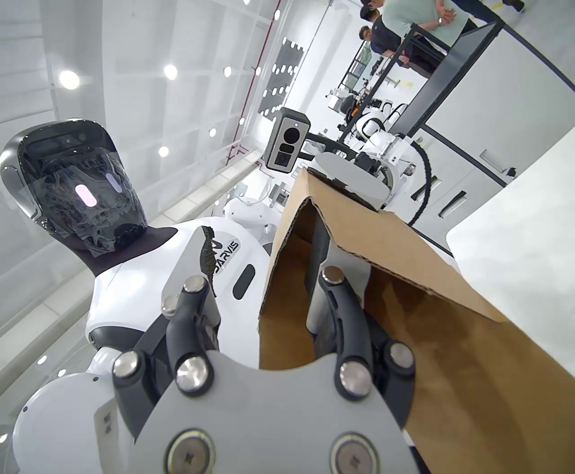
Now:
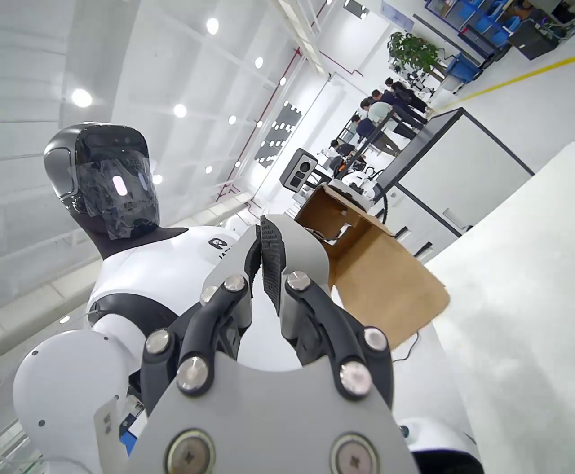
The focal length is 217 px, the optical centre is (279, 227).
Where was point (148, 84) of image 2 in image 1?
[131, 48]
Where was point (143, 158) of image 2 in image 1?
[108, 154]
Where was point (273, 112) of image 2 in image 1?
[271, 54]
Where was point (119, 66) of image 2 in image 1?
[97, 35]
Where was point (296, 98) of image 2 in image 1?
[295, 33]
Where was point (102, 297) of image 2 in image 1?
[92, 330]
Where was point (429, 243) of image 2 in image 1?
[463, 192]
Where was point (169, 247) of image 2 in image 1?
[156, 258]
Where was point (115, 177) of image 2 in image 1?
[77, 188]
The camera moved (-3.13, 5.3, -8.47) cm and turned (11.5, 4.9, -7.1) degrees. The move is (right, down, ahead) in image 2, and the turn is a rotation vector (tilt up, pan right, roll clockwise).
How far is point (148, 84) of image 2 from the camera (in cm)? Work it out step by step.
Match in image 1: (131, 48)
Lens distortion: too large to triangulate
Depth by eye: about 355.9 cm
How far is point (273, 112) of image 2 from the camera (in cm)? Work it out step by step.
Match in image 1: (271, 54)
Lens distortion: small
Corrected for the turn = (271, 54) rotated by (-11.5, -4.9, 7.1) degrees = (271, 115)
Parallax in y = 115 - 112 = 3 px, too small to triangulate
Depth by eye: about 689.3 cm
